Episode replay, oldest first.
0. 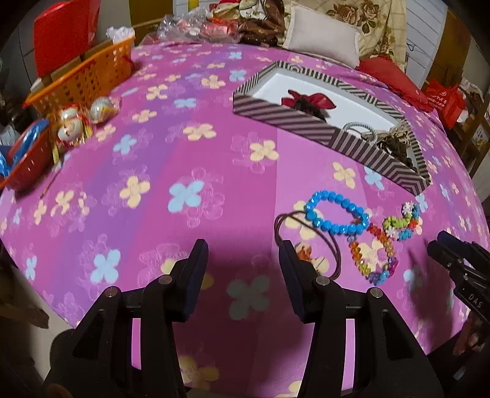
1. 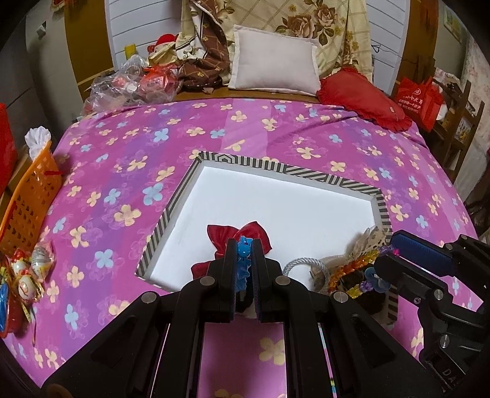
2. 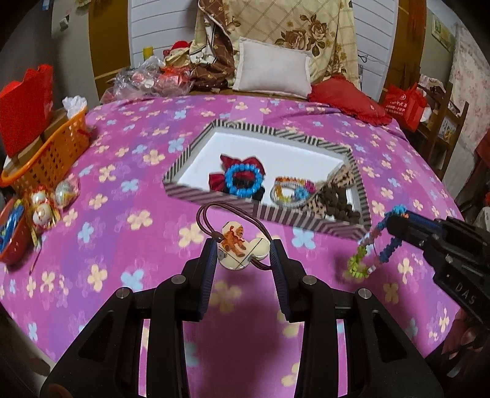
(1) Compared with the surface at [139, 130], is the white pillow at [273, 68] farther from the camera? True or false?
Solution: True.
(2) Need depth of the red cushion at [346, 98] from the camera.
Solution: 67.0 cm.
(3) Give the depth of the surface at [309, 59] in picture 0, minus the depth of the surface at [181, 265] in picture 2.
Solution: 25.0 cm.
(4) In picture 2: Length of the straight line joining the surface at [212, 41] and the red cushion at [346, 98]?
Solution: 69.7 cm.
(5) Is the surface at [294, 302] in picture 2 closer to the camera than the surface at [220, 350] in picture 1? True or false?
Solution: True.
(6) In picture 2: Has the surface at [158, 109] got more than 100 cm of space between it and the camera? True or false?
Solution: False.
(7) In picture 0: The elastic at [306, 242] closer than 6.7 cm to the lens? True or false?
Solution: False.
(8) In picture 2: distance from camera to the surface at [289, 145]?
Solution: 41.0 cm.
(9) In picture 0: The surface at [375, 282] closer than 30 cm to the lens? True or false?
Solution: True.
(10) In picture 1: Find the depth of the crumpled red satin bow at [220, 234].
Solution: 23.1 cm.
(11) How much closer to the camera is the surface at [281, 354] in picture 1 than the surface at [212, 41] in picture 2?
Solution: 52.2 cm.
